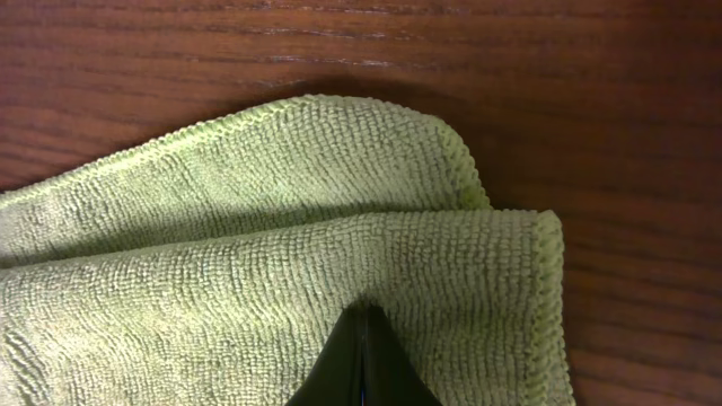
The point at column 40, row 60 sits 0.116 metres from the camera.
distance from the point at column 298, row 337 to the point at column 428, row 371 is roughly 0.034 metres
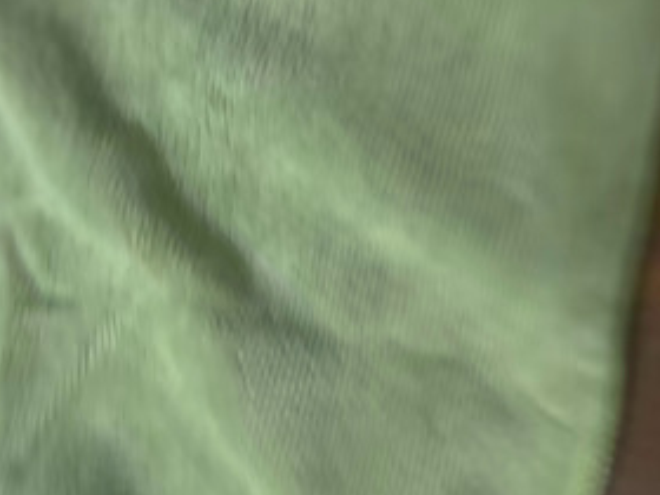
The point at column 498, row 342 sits 0.192 metres from the camera.
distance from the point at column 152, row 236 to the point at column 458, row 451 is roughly 0.105 metres
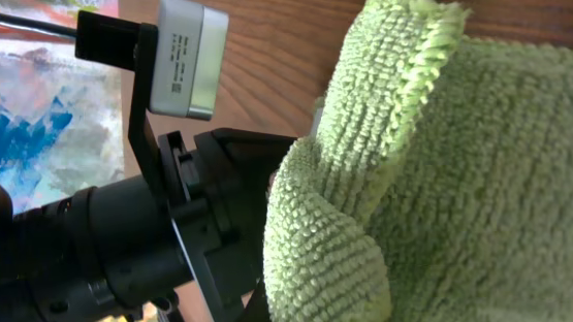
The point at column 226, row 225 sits 0.125 metres from the camera.
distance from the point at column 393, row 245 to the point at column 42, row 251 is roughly 0.125 metres
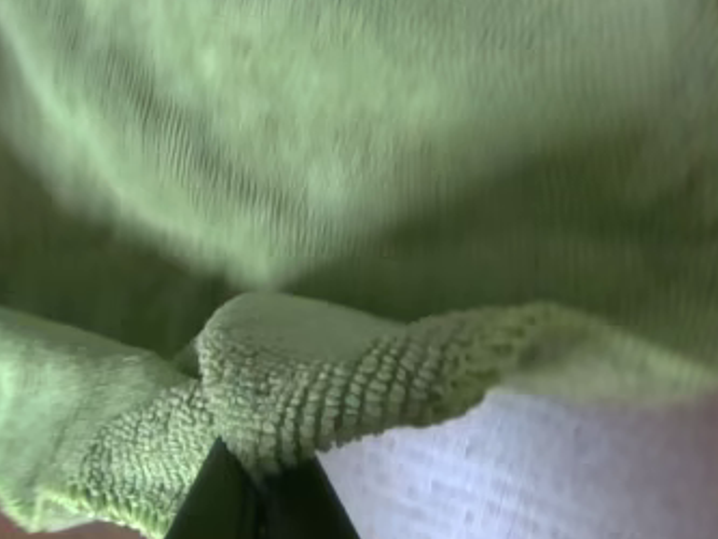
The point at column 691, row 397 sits 0.148 metres from the camera.
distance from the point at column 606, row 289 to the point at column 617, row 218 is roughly 0.015 metres
